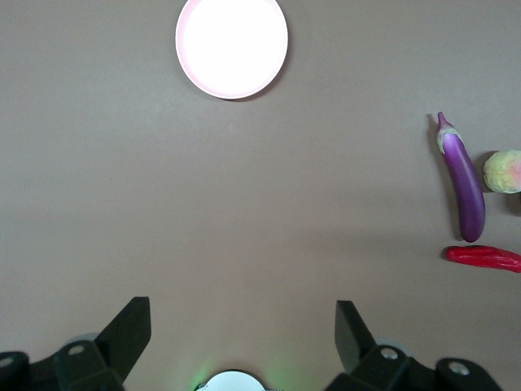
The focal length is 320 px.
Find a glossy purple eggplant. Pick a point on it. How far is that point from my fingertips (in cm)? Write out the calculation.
Where the fingertips would meet: at (243, 318), depth ≈ 16.4 cm
Glossy purple eggplant: at (466, 182), depth ≈ 55.6 cm
Forward = object depth - fingertip depth = 55.6 - 16.4 = 39.2 cm
Right of the fingertips ≈ 37.1 cm
Down from the fingertips ≈ -9.1 cm
Straight-line distance = √(forward² + right² + down²) = √(39.2² + 37.1² + (-9.1)²) = 54.7 cm
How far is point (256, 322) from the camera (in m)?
0.671
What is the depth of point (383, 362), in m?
0.100
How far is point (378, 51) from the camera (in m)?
0.562
